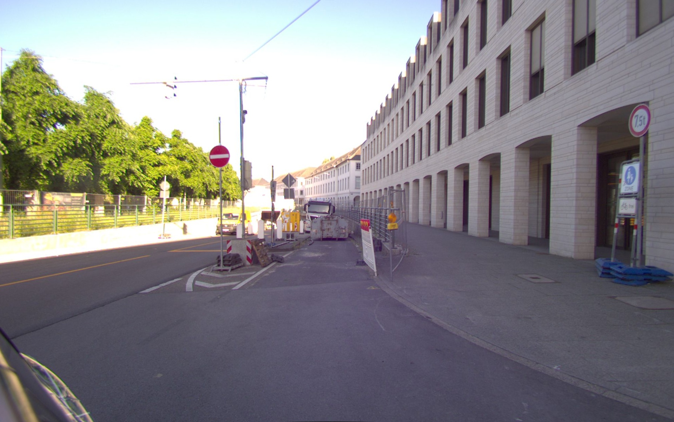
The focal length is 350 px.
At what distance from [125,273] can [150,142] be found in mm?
31435

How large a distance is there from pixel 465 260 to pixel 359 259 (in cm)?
379

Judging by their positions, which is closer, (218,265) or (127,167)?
(218,265)

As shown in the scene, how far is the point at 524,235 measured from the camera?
13.3m

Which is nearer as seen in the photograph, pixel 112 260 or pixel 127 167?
pixel 112 260

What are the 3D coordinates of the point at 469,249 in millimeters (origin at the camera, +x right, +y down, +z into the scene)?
(4990, 1388, 12718)

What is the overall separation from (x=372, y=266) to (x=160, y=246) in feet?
50.5

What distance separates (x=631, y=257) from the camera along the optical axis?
34.6 feet

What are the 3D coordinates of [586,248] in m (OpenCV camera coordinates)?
(7.05, 1.05, 9.70)

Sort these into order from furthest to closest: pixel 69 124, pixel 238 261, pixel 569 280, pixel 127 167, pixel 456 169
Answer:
pixel 127 167 > pixel 69 124 > pixel 456 169 > pixel 238 261 > pixel 569 280

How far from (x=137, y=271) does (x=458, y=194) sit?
16955 mm

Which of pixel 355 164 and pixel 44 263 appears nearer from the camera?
pixel 44 263

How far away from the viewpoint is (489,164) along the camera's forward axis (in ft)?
55.5

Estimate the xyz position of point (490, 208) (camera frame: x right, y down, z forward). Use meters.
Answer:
(7.67, -0.09, 16.96)

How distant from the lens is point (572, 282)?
7.16 m

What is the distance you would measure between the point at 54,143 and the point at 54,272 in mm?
16796

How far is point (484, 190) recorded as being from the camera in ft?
55.5

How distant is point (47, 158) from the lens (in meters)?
21.5

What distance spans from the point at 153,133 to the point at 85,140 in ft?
49.4

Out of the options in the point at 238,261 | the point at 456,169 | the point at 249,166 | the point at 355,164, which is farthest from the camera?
the point at 355,164

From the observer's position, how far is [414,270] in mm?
8904

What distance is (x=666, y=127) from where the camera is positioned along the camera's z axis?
6952 mm

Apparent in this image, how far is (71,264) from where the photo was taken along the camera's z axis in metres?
11.5
